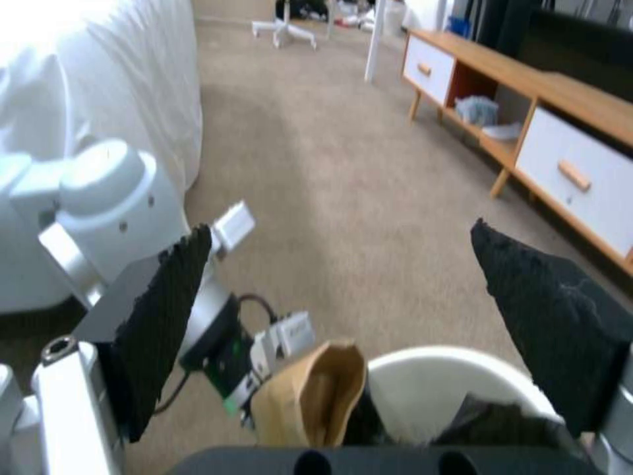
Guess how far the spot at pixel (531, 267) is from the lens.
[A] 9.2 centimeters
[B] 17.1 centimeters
[A] 9.2 centimeters
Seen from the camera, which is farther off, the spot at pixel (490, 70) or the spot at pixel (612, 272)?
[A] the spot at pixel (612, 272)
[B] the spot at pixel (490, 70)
[B] the spot at pixel (490, 70)
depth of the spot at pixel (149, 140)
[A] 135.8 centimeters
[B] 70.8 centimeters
[B] 70.8 centimeters
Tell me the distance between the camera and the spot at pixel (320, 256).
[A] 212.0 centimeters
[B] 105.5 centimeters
[B] 105.5 centimeters
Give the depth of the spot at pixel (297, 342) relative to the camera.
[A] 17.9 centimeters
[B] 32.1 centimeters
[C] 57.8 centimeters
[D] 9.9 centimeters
[B] 32.1 centimeters
